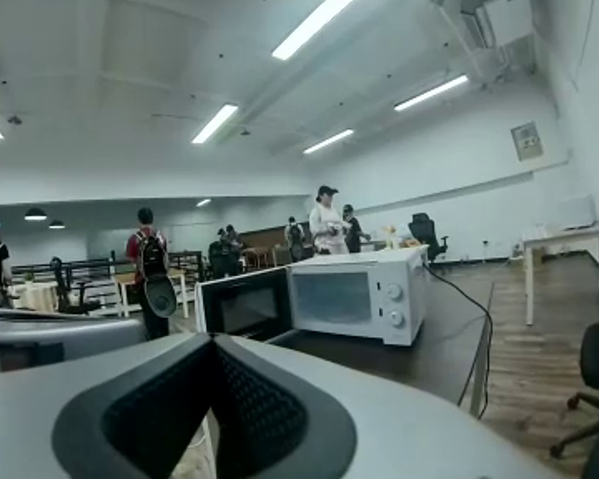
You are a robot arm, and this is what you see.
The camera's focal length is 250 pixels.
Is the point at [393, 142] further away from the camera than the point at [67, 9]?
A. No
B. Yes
B. Yes
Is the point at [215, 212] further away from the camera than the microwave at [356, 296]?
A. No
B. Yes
B. Yes
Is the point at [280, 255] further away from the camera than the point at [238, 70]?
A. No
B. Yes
B. Yes
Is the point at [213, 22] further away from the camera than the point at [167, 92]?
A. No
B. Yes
A. No
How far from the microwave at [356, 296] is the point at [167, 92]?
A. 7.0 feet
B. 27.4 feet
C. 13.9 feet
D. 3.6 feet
C. 13.9 feet
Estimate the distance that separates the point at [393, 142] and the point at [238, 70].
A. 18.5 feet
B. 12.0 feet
B. 12.0 feet
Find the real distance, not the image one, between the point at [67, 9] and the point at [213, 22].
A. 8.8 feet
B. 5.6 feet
B. 5.6 feet
